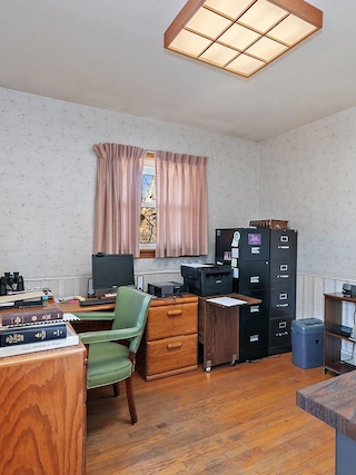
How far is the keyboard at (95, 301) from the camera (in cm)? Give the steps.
Opposite edges: (78, 303), (115, 299)
Real span ≈ 32.1 cm
Span in pixels = √((115 − 78)² + (303 − 299)²) = 37 px
Focal length ≈ 320 px
Distance = focal length × real span ÷ span in pixels = 320 × 32.1 ÷ 37 = 277.6 cm
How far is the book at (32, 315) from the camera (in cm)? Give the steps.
Opposite edges: (1, 320), (63, 312)
Real span ≈ 31.6 cm
Span in pixels = √((63 − 1)² + (320 − 312)²) = 63 px
Distance = focal length × real span ÷ span in pixels = 320 × 31.6 ÷ 63 = 160.5 cm
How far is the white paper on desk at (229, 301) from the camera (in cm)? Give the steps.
Opposite edges: (209, 298), (243, 304)
Real span ≈ 32.0 cm
Span in pixels = √((243 − 209)² + (304 − 298)²) = 35 px
Distance = focal length × real span ÷ span in pixels = 320 × 32.0 ÷ 35 = 292.6 cm
